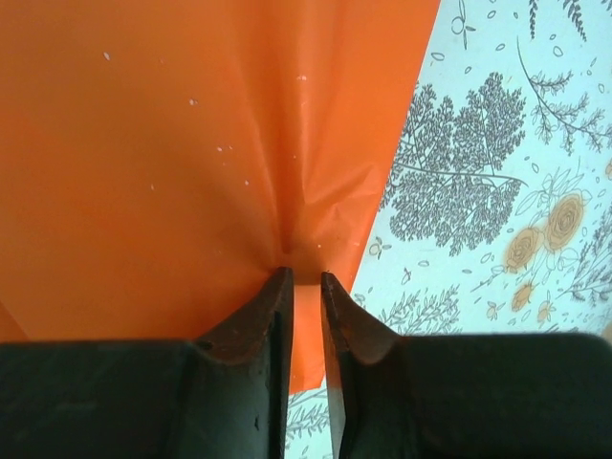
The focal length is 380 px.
* **d(pixel (x=528, y=92), pixel (x=385, y=236)) (mm):** 105
* **pixel (x=414, y=256) distance from lens (mm):** 186
* **camera-nearest of pixel (x=164, y=285) and pixel (x=528, y=92):** pixel (x=164, y=285)
* **farther item, pixel (x=455, y=431) vs pixel (x=443, y=133):** pixel (x=443, y=133)
* **viewer distance to pixel (x=385, y=236) (mm):** 173
* **depth to pixel (x=242, y=32) (mm):** 112
